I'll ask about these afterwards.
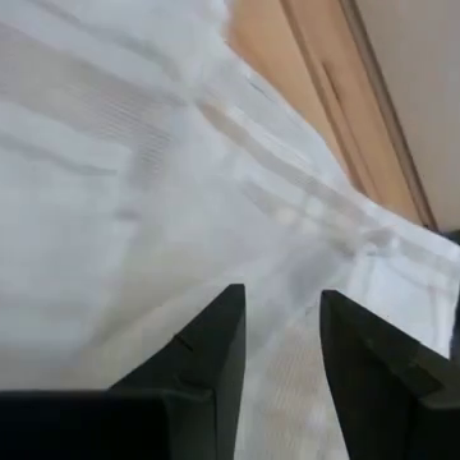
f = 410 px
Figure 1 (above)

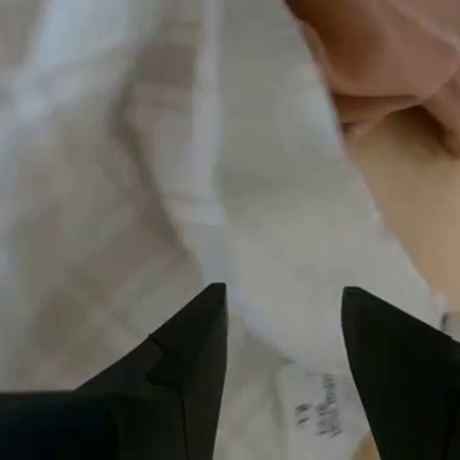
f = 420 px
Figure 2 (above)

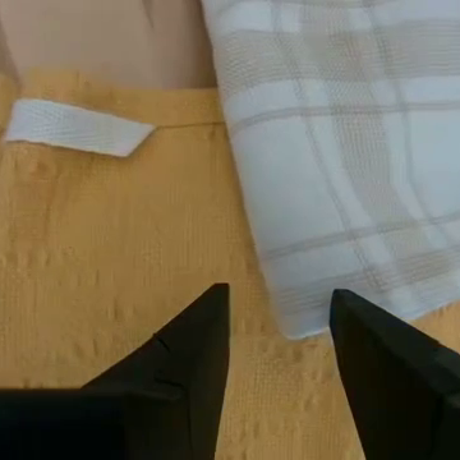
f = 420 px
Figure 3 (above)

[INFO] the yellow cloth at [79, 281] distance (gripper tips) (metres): 0.063
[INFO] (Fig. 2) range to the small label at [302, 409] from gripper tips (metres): 0.119
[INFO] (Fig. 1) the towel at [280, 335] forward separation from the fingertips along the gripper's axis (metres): 0.048
